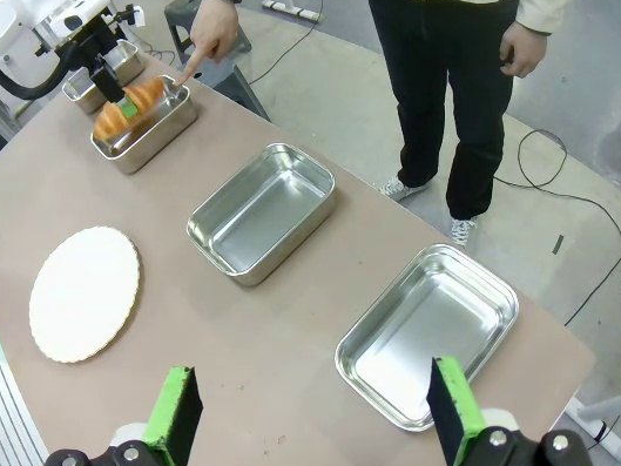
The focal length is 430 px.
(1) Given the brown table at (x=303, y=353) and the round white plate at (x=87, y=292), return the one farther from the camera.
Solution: It's the round white plate.
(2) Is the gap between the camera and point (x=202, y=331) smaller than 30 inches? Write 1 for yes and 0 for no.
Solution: 1
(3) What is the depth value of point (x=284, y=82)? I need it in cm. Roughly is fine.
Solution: 210 centimetres.
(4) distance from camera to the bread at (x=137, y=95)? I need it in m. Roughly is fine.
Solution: It's 0.64 metres away.
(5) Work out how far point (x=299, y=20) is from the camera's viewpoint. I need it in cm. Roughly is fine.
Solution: About 239 centimetres.
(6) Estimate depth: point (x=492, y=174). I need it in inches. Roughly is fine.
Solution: 47 inches or so.
